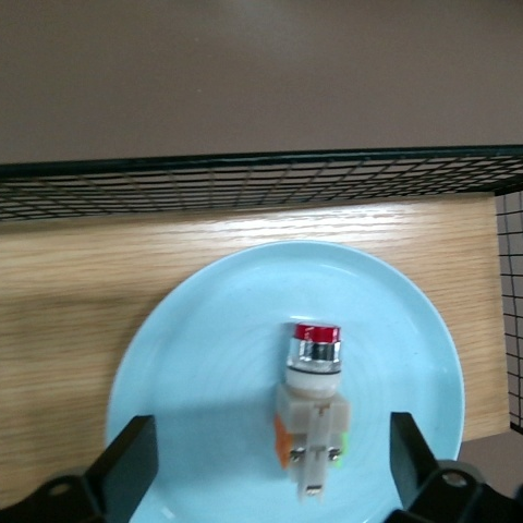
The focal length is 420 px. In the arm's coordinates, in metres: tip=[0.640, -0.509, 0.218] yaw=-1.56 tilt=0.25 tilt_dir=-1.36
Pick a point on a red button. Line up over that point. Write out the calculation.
Red button: pixel (313, 405)
Where the gripper would land: (253, 377)
Gap right in the image ≈ 0.024 m
Gap up in the image ≈ -0.007 m
Image right, in the arm's axes = (cos(yaw), sin(yaw)) = (cos(-1.56), sin(-1.56)) = (0.011, -1.000)
Image up, in the arm's axes = (-sin(yaw), cos(yaw)) = (1.000, 0.011)
Move = gap right * image right + gap up * image up = 0.024 * (0.011, -1.000) + (-0.007) * (1.000, 0.011) = (-0.007, -0.024) m
Goal = tip + move = (0.640, -0.509) + (-0.007, -0.024) = (0.633, -0.533) m
Distance to move = sqrt((-0.007)^2 + (-0.024)^2) = 0.025 m
Lined up before moving (within 0.02 m)? 0.025 >= 0.02, so no
